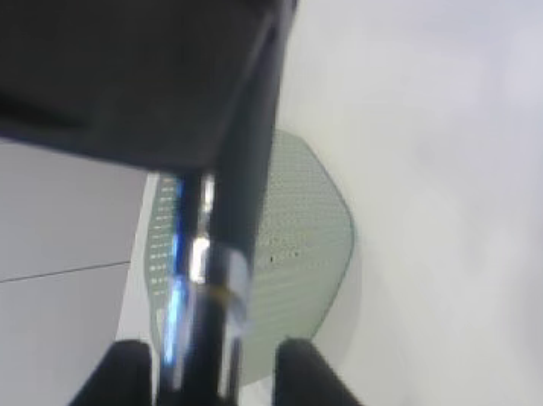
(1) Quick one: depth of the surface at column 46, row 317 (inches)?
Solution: 51.1 inches
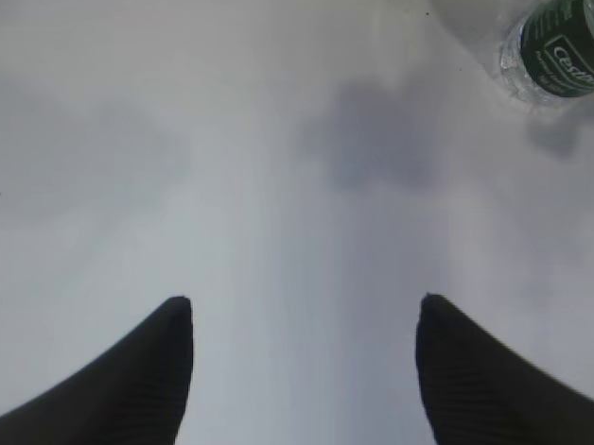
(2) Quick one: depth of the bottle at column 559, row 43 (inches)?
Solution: 9.3 inches
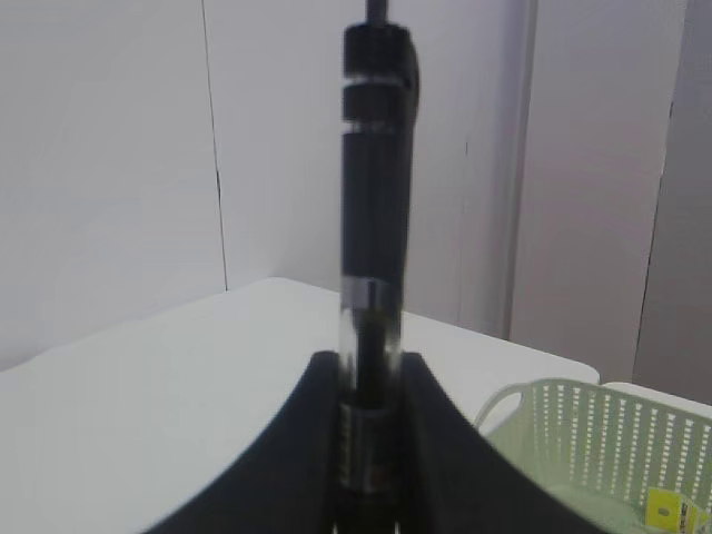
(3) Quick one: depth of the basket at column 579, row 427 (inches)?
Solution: 17.6 inches
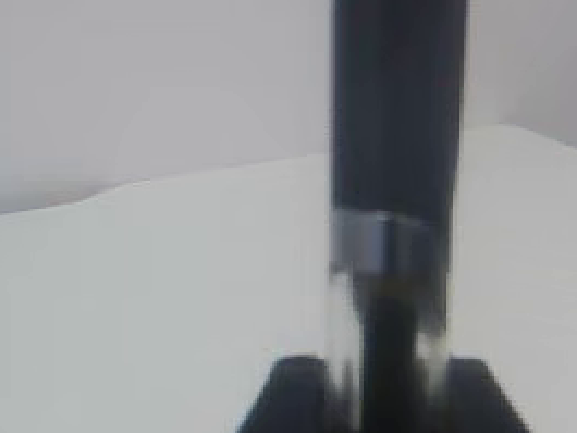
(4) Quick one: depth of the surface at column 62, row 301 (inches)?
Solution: 26.6 inches
